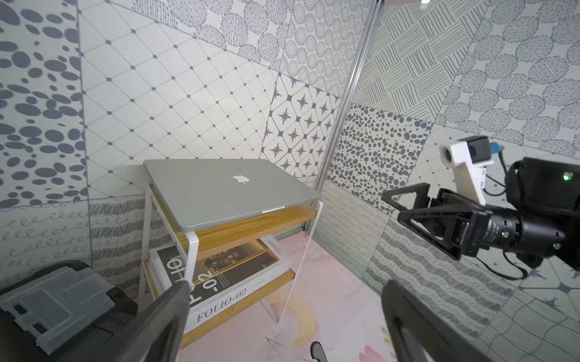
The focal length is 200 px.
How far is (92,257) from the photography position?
0.46 m

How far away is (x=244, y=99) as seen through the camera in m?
0.55

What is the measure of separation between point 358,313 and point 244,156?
60.0 cm

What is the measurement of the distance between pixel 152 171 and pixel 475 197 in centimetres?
49.0

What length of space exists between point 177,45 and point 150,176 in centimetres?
25.3

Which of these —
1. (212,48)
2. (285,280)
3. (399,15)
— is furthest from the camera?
(399,15)

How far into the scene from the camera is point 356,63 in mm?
794

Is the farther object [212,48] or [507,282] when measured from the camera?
[507,282]

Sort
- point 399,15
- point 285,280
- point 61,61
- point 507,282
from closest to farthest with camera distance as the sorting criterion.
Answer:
point 61,61 < point 285,280 < point 507,282 < point 399,15

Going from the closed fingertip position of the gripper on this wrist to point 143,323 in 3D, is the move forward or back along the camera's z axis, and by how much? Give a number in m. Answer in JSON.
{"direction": "back", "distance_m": 0.027}

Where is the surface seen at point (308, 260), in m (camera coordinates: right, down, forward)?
(0.089, 0.316, 0.813)

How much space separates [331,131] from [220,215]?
70.9 centimetres

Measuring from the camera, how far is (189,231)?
9.76 inches

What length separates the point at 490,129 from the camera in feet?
1.82

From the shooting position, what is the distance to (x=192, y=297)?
348mm

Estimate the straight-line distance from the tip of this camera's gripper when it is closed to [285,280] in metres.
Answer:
0.44

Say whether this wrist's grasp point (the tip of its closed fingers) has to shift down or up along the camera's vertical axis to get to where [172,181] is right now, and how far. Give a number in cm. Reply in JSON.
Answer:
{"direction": "up", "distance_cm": 4.3}

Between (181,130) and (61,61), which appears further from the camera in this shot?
(181,130)

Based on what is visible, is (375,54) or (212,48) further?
(375,54)

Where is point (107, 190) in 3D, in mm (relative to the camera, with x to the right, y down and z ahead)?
(-373, 27, 422)

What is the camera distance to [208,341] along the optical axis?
47.8 cm

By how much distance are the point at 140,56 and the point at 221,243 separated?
0.35 meters

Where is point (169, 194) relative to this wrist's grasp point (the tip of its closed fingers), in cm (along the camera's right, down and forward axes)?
(-17.0, -2.7, 20.0)

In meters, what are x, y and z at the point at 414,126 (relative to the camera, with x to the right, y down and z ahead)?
(0.434, -0.159, 0.690)

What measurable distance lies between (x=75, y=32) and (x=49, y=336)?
0.41 metres

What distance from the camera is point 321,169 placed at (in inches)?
37.72

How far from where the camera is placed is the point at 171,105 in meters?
0.44
